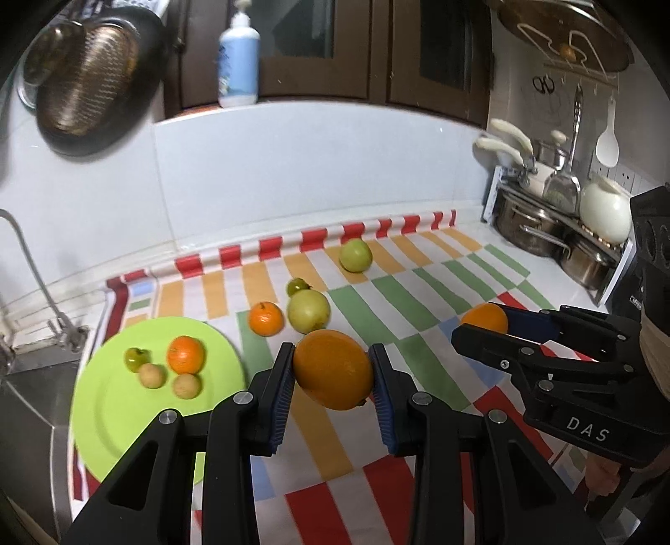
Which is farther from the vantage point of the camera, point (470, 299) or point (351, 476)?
point (470, 299)

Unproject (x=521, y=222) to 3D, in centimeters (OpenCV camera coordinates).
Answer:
(44.4, -14.7, 47.1)

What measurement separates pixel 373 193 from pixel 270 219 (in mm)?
195

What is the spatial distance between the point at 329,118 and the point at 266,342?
33.4 centimetres

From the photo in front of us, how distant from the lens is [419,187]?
1.591 ft

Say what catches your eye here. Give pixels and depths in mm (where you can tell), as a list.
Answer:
- pale green apple [308,310]: 272 mm
- large orange [332,369]: 98 mm
- small green fruit [297,286]
- green plate [104,402]
- tangerine [265,318]: 273 mm
- striped cloth [418,302]: 342 mm

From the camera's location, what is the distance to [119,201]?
0.882ft

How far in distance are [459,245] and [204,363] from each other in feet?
1.627

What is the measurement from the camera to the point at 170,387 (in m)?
0.213

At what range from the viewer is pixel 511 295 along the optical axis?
35.9 centimetres

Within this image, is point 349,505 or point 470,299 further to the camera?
point 470,299

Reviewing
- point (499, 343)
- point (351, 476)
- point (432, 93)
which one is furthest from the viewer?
point (432, 93)

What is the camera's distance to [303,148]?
35.4 centimetres

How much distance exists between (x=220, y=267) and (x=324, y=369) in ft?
1.133

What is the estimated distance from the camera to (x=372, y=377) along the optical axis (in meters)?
0.103

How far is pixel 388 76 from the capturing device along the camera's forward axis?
0.378 metres

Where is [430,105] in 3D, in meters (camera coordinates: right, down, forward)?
(0.220, -0.402, 0.441)

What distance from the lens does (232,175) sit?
333 mm
